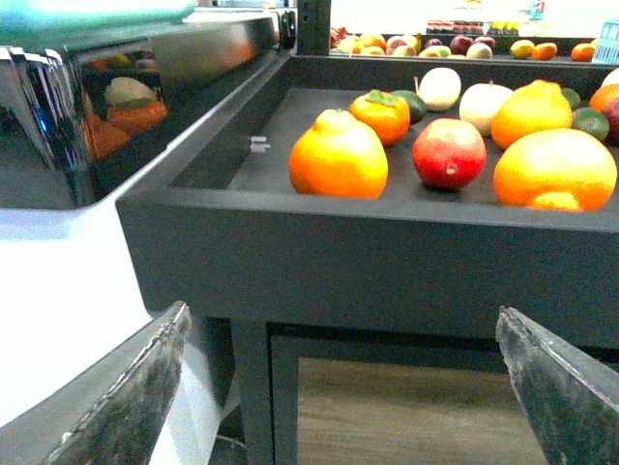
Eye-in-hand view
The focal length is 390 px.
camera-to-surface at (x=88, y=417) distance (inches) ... 2.5
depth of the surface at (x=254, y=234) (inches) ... 8.4
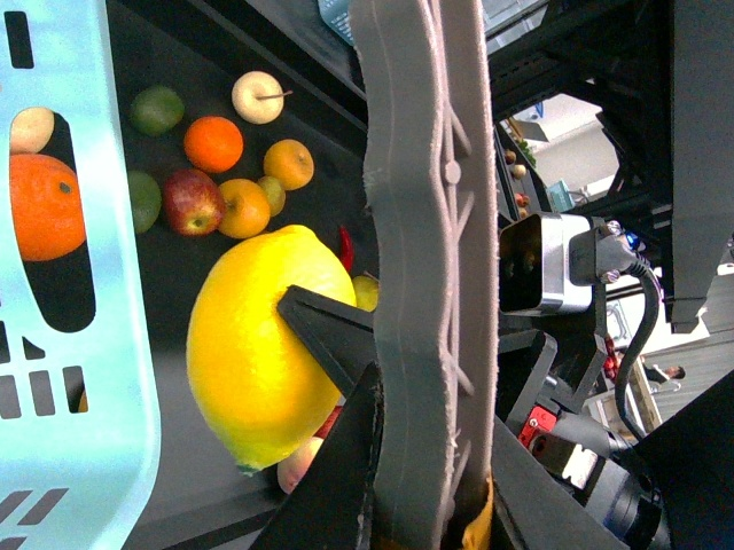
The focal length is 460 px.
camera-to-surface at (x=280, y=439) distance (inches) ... 6.1
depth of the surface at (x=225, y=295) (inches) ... 6.2
